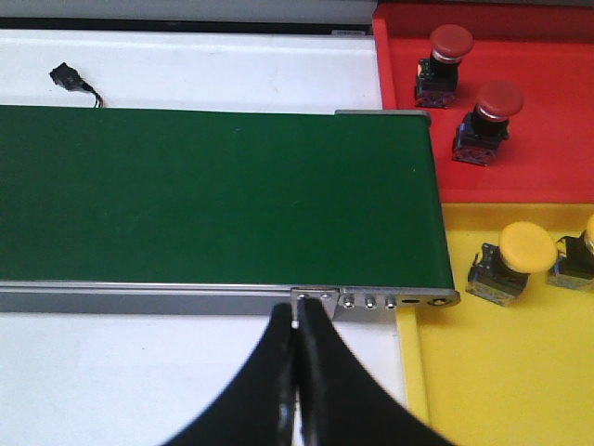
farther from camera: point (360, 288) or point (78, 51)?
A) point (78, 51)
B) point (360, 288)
A) point (78, 51)
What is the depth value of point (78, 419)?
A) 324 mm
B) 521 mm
A) 324 mm
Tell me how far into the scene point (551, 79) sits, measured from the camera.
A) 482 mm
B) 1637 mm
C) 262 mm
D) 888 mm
A) 482 mm
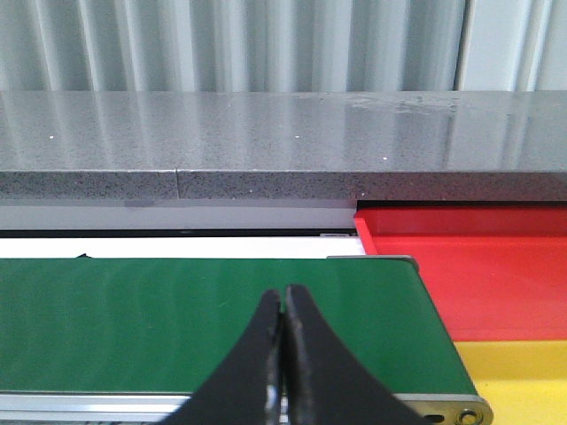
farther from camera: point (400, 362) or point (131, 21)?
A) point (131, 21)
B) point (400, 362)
A) point (131, 21)
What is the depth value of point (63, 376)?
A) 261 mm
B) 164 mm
A) 261 mm
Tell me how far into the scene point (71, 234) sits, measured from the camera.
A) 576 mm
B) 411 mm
A) 576 mm
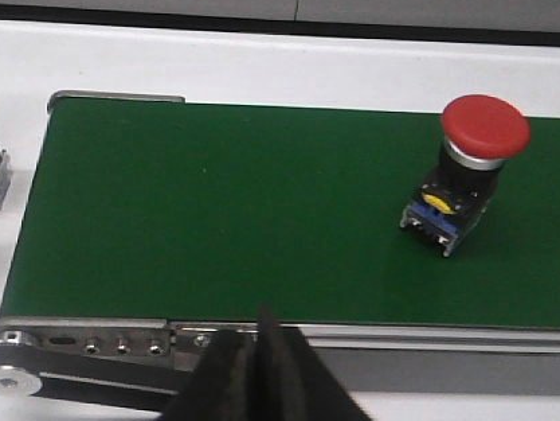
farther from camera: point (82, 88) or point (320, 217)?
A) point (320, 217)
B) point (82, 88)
B) point (82, 88)
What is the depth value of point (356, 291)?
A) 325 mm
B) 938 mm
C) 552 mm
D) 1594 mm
A) 325 mm
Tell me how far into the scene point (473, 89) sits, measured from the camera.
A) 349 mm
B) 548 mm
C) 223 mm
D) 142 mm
B) 548 mm
